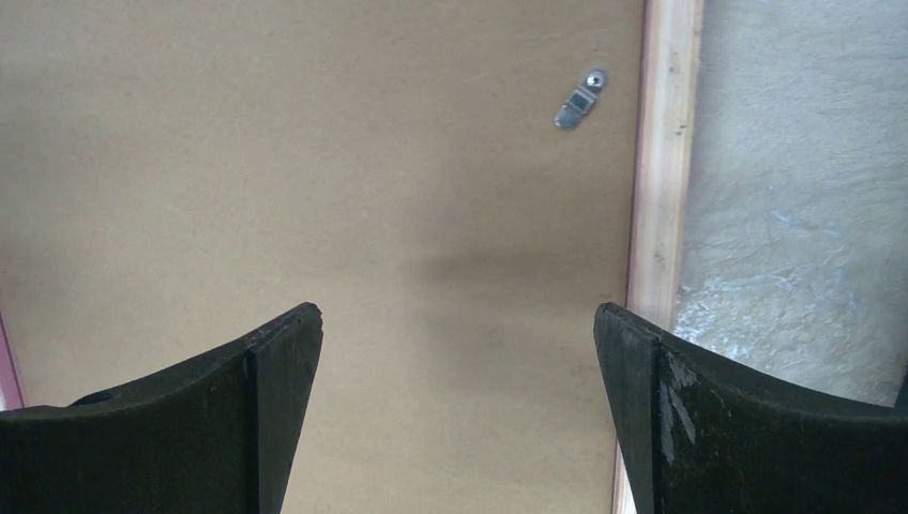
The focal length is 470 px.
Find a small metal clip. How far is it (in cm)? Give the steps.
Pixel: (578, 104)
Opposite edges: (561, 127), (603, 71)
Size in pixels = √((603 − 561)² + (127 − 71)²) = 70 px
Actual size ≈ 2.5 cm
Depth = focal length × actual size / size in pixels = 470 × 2.5 / 70 = 16.8 cm
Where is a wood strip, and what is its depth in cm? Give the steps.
Pixel: (672, 43)
Opposite edges: (637, 161), (688, 165)
Size in pixels = √((688 − 637)² + (165 − 161)²) = 51 px
Actual size ≈ 1.8 cm
Depth = focal length × actual size / size in pixels = 470 × 1.8 / 51 = 16.6 cm
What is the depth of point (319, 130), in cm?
19.3
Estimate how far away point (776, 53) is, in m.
0.157
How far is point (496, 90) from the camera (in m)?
0.177
